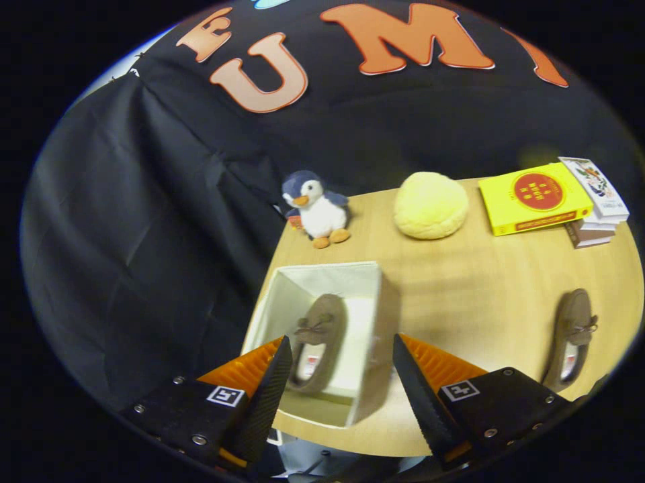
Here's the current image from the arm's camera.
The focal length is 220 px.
- How far away does the spot at pixel (x=455, y=104) sit from the point where this was shot? I need it in cm.
- 37 cm.
- how much further back is the spot at pixel (x=283, y=223) compared to the spot at pixel (x=371, y=403)
I need it in cm.
- 85 cm.
- What is the distance between the camera and the spot at pixel (x=469, y=115)? I need it in cm.
- 38 cm.
- Please tell me the depth of the spot at pixel (x=365, y=396) as seen from the camera. I need it in cm.
- 21 cm.
- Tell me the distance between the camera and the spot at pixel (x=511, y=305). I need it in cm.
- 28 cm.
- How far is the spot at pixel (x=511, y=305) from the spot at pixel (x=283, y=223)? I need it in cm.
- 99 cm.
